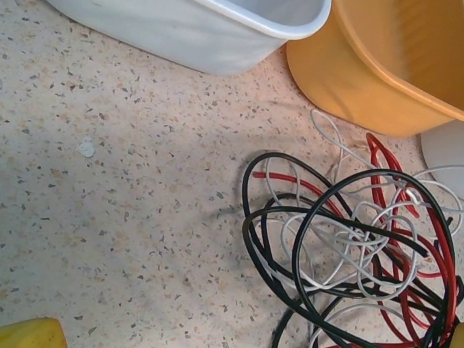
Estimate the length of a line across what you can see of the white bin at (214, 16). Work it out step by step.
Actual size ≈ 13.0 cm
Edges: (71, 18), (326, 18)
Size in pixels = 326 - 71 = 255 px
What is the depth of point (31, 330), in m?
0.082
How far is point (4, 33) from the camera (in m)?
0.176
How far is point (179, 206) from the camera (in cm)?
20.1
